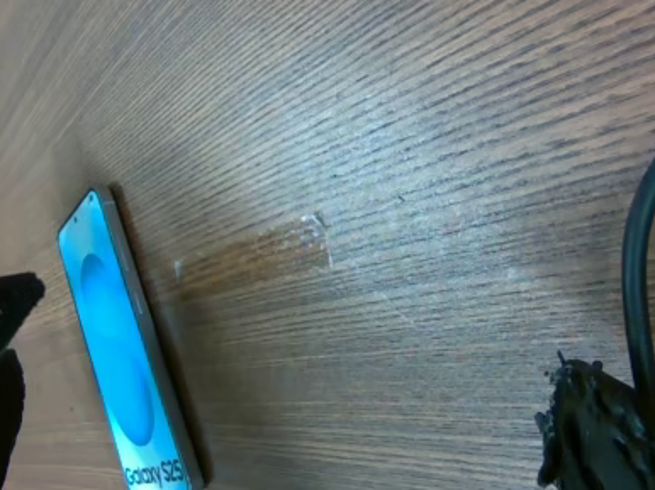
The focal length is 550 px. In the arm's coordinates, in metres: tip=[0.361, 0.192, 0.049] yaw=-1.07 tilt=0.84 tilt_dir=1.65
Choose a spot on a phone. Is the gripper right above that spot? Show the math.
Phone: pixel (151, 439)
Spot straight below the gripper: (461, 304)
Offset right in the picture ≈ -0.140 m
Offset up in the picture ≈ -0.097 m
Picture right, in the arm's axes = (cos(yaw), sin(yaw)) = (cos(-1.07), sin(-1.07)) = (0.480, -0.877)
Picture up, in the arm's axes = (-sin(yaw), cos(yaw)) = (0.877, 0.480)
Move = offset right × picture right + offset up × picture up = -0.140 × (0.480, -0.877) + (-0.097) × (0.877, 0.480) = (-0.152, 0.076) m
New position = tip + move = (0.361, 0.192) + (-0.152, 0.076) = (0.209, 0.268) m
Distance to move = √((-0.152)² + 0.076²) = 0.170 m
Lined up (within 0.02 m)? 0.170 ≥ 0.02, so no
